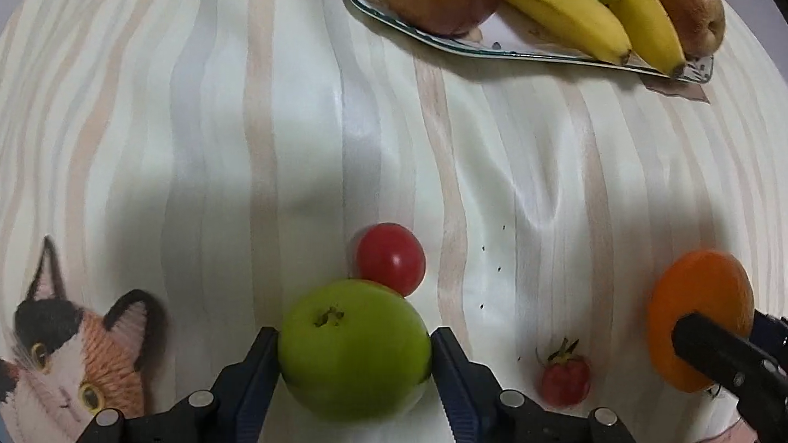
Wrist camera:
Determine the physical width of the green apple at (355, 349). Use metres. ~0.048 metres.
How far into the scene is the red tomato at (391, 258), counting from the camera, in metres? ~0.110 metres.
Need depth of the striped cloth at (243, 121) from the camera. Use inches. ~4.2 inches.
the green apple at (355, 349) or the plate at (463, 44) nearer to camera The green apple.
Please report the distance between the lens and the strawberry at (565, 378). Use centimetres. ~11.0 centimetres.
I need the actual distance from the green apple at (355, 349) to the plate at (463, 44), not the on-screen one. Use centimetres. ~12.1 centimetres.
